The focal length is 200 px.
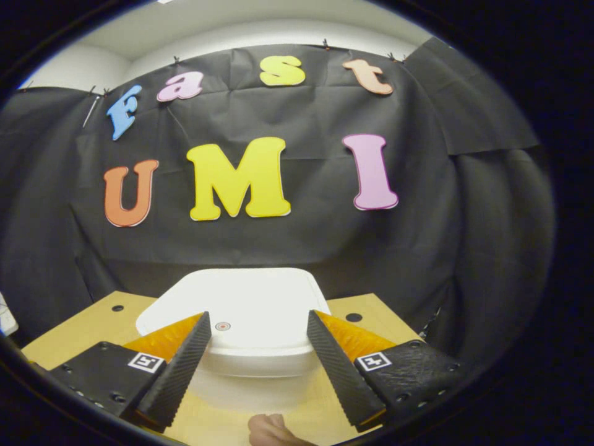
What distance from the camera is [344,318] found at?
0.565m

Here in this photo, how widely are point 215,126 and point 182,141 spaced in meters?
0.146

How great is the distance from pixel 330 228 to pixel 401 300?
488 mm

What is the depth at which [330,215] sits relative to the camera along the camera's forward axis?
645 millimetres

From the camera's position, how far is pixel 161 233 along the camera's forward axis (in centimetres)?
60.0

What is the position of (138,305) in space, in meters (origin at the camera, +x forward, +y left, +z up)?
(0.522, 0.609, -0.372)

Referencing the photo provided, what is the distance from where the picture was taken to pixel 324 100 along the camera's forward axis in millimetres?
631

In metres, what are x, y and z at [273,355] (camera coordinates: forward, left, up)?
(0.121, 0.013, -0.117)

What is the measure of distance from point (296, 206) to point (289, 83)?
0.597 m

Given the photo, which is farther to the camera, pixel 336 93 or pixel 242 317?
pixel 336 93

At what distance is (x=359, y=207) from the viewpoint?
63.7cm

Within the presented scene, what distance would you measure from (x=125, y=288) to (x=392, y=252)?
3.752ft

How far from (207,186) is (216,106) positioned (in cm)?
39.3

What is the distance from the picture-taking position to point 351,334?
0.353ft

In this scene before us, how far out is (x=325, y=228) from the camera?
649mm

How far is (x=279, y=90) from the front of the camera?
627mm

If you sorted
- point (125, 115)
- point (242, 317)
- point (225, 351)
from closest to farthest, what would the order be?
1. point (225, 351)
2. point (242, 317)
3. point (125, 115)

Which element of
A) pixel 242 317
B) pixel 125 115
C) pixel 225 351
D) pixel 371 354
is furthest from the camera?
pixel 125 115

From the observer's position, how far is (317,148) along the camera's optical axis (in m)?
0.641

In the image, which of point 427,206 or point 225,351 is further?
point 427,206

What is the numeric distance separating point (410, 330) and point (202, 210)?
82.3 cm

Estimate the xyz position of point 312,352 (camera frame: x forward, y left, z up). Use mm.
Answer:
(126, -18, -116)

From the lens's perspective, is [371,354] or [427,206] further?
[427,206]
